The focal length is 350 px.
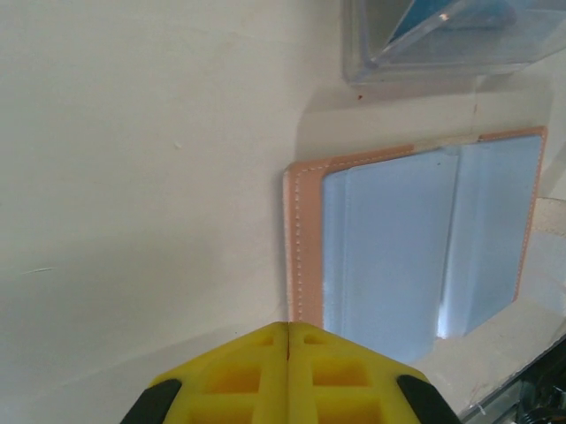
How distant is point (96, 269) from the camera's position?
0.090 metres

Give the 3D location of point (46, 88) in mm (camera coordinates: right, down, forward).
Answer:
(-52, -27, 75)

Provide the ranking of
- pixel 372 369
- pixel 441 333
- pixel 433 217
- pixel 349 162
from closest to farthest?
pixel 372 369, pixel 349 162, pixel 433 217, pixel 441 333

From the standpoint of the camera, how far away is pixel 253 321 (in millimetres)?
120

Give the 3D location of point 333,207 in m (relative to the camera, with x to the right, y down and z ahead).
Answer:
(0.016, -0.001, 0.112)

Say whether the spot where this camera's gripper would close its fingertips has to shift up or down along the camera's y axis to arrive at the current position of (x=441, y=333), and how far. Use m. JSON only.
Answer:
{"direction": "down", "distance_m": 0.028}

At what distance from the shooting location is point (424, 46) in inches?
4.75

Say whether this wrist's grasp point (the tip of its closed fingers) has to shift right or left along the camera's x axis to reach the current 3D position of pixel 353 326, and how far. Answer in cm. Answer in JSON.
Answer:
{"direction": "right", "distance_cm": 2.5}

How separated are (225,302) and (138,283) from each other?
0.093 ft

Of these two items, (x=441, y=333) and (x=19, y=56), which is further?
(x=441, y=333)

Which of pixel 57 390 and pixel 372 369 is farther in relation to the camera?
pixel 57 390

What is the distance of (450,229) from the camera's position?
0.152 metres

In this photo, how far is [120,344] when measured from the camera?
98mm

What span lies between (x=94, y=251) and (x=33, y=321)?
0.022 metres

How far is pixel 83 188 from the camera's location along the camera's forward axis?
0.084 m

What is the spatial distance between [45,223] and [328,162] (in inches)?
3.22

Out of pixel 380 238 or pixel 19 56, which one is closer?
pixel 19 56

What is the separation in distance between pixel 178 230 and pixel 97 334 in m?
0.035

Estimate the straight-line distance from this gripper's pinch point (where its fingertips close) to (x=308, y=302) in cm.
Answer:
3.1

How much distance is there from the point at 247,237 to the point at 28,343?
0.063m

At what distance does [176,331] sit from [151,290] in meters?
0.017

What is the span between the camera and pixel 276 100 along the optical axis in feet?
0.341

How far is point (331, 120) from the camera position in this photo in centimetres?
11.6

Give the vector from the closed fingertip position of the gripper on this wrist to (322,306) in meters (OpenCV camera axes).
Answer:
(0.012, -0.001, 0.031)

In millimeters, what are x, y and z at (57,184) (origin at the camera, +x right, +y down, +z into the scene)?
(-53, -6, 81)

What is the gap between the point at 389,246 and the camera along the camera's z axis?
0.130 m

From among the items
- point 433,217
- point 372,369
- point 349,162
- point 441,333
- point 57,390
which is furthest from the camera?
point 441,333
